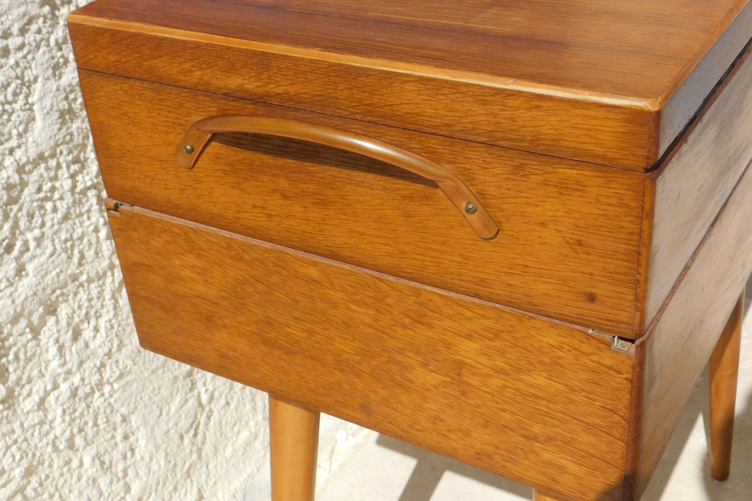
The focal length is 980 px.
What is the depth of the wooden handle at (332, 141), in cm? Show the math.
Opposite edges: (177, 148), (498, 226)
Physical span ≈ 12.8 cm
Span in the image = sqrt((498 - 177)^2 + (226 - 148)^2) = 330 px
Depth = focal length * physical span / span in the image = 980 * 12.8 / 330 = 38.0 cm
